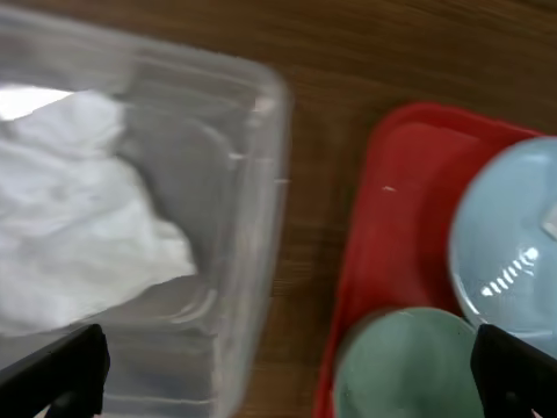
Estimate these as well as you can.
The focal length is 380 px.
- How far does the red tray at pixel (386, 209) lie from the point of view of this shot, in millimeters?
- Approximately 302 mm.
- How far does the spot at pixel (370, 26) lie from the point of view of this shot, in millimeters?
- Approximately 299 mm.
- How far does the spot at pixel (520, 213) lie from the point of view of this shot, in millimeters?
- Approximately 313 mm.
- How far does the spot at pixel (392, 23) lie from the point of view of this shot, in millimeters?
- Approximately 301 mm.
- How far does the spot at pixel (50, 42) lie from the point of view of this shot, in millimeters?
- Approximately 261 mm.
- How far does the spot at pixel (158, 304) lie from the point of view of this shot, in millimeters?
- Approximately 280 mm.
